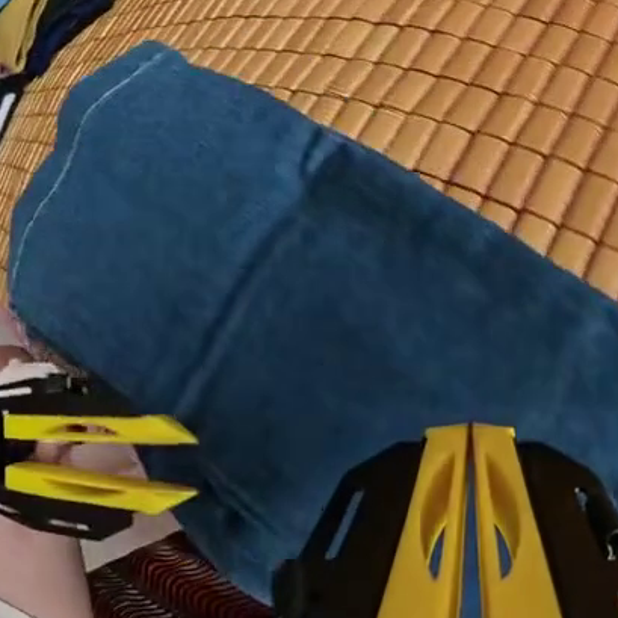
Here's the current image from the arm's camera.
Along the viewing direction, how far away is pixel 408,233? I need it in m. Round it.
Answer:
0.25
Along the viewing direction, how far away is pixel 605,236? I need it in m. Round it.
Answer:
0.21
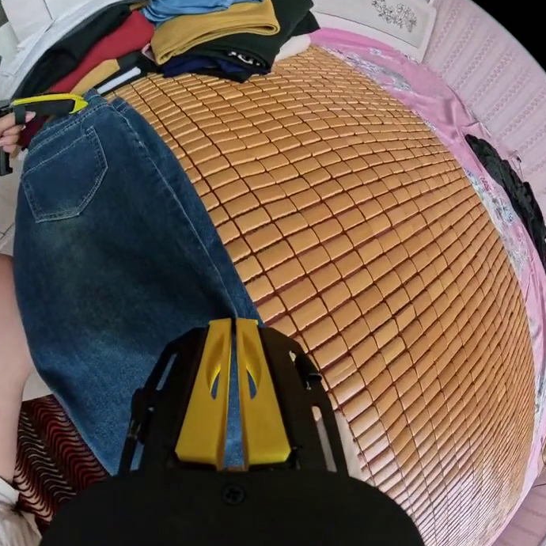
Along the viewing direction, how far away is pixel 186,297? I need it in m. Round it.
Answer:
0.25
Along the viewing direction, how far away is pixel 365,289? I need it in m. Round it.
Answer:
0.32
